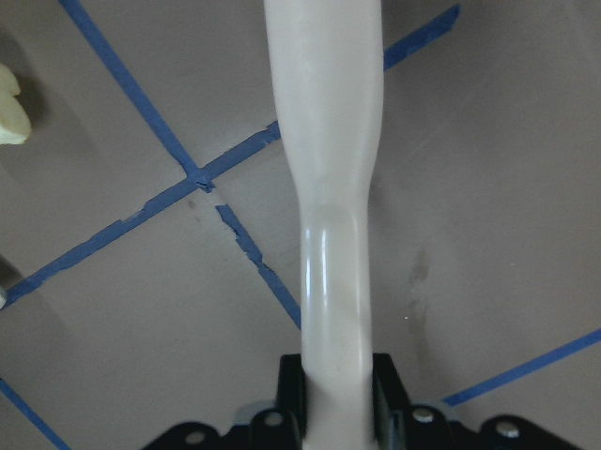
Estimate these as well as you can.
Q1. distance from point (336, 140) to point (501, 249), in mm? No need to be exact.
A1. 185

Q2. Distance of point (542, 183) relative to point (8, 311), in mm? No need to be exact.
A2. 373

Q3. Is point (8, 311) or point (542, 183) the nearer one?
A3. point (542, 183)

Q4. Given point (154, 309) and point (336, 140), return the one closer to the camera.
A4. point (336, 140)

Q5. Figure out whether point (501, 249) or point (293, 423) is nearer the camera.
A5. point (293, 423)

Q6. Based on this photo, what's the distance between point (262, 250) and point (154, 309), in mm? No need to be exact.
A6. 91

Q7. How far is point (262, 250) from me, looking through this camera, in mm? No need to be exact.
A7. 288

